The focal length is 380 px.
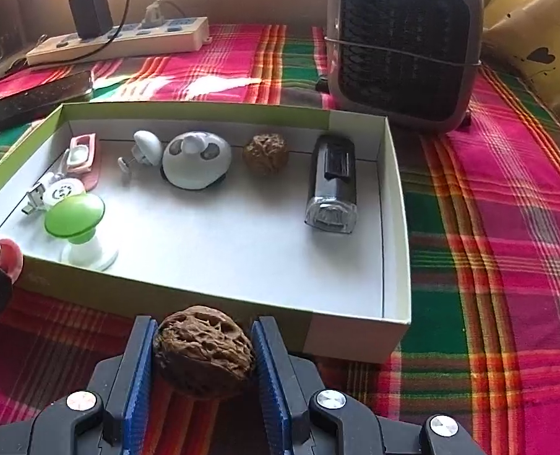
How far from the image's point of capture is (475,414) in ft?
0.457

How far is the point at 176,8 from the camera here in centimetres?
47.1

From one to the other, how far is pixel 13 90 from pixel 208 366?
0.474 meters

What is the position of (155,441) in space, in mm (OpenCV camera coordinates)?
(-46, 86, 129)

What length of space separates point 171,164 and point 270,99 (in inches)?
5.06

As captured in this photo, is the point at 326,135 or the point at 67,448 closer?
the point at 67,448

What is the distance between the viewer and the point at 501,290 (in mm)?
185

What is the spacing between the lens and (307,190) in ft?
0.756

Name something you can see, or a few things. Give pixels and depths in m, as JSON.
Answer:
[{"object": "walnut", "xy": [204, 351], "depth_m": 0.097}]

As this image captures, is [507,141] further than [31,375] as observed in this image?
Yes

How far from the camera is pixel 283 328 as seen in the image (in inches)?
5.63

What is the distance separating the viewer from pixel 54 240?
19.7cm

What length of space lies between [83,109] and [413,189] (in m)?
0.244

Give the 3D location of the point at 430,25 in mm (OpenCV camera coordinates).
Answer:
(111, -136, 224)

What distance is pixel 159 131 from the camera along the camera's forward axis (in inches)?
10.18

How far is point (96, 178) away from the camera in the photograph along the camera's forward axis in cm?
23.4

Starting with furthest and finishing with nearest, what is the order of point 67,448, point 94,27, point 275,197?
point 94,27 → point 275,197 → point 67,448

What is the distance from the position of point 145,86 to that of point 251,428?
0.319m
